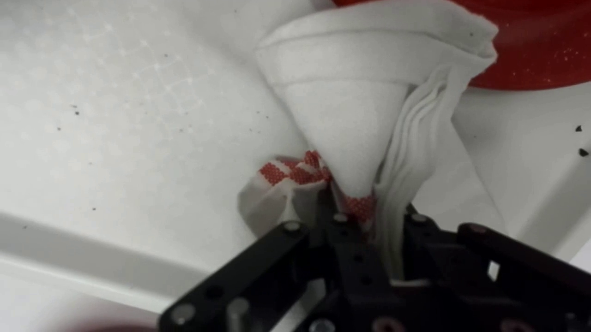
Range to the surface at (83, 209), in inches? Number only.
7.5
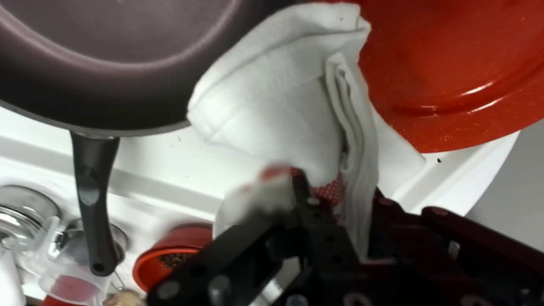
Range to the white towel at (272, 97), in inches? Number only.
5.3
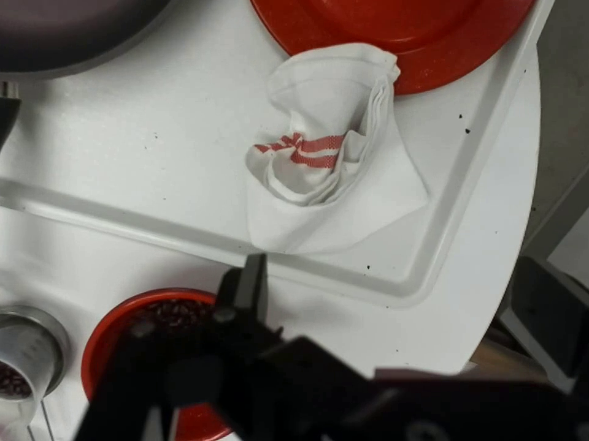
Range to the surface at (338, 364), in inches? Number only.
3.6
